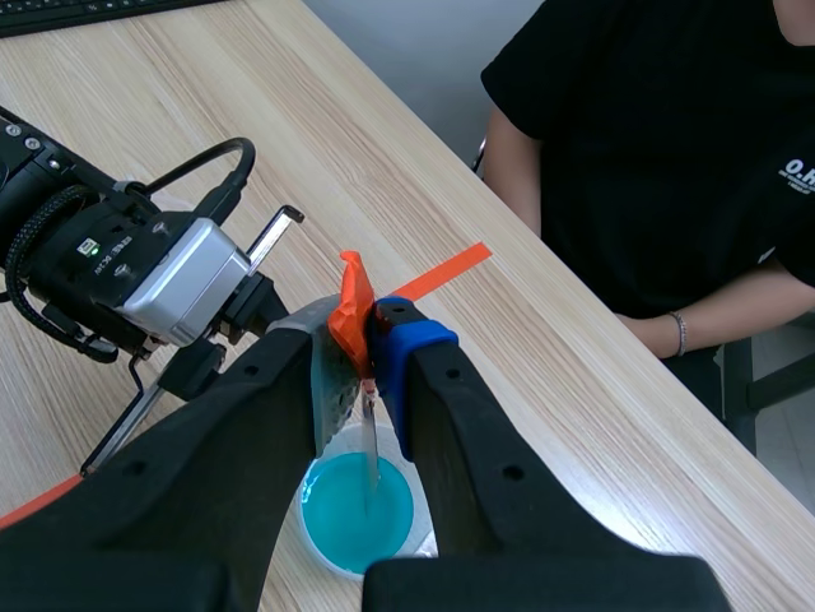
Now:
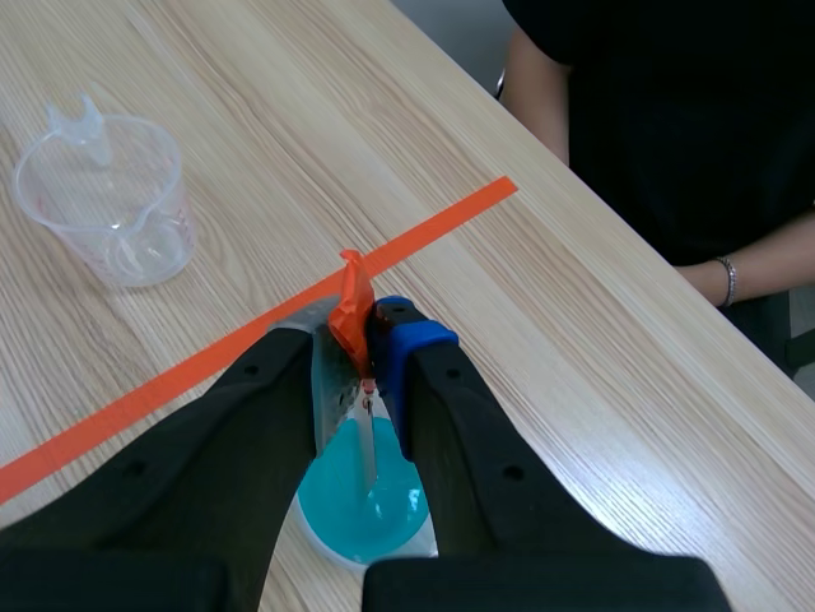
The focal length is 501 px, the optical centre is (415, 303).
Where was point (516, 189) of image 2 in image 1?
[490, 254]
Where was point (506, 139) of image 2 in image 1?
[483, 209]
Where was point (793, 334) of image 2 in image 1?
[755, 378]
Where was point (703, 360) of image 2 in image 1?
[648, 406]
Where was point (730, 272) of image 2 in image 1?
[681, 325]
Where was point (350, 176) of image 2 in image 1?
[347, 241]
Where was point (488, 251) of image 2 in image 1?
[464, 309]
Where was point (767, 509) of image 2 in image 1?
[698, 537]
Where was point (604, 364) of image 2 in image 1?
[562, 409]
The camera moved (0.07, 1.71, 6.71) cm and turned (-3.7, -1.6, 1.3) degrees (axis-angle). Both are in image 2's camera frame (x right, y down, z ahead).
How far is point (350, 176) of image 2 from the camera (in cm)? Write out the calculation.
In image 1: (347, 241)
Lens distortion: small
With the camera's turn undone = (347, 241) rotated by (3.7, 1.6, -1.3) degrees = (359, 210)
Disparity in y = 210 - 176 = 34 px
Pixels from centre = 210 - 303 = -93 px
Depth = (focal length × move down - pixels from centre × move ahead) / disparity = (501 × 1.71 - (-93) × 6.71) / 34 = (856.71 - (-624.03)) / 34 = 1480.74 / 34 = 43.6 cm
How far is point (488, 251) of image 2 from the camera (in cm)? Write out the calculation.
In image 1: (464, 309)
Lens distortion: small
With the camera's turn undone = (464, 309) rotated by (3.7, 1.6, -1.3) degrees = (478, 275)
Disparity in y = 275 - 251 = 24 px
Pixels from centre = 275 - 303 = -28 px
Depth = (focal length × move down - pixels from centre × move ahead) / disparity = (501 × 1.71 - (-28) × 6.71) / 24 = (856.71 - (-187.88)) / 24 = 1044.59 / 24 = 43.5 cm
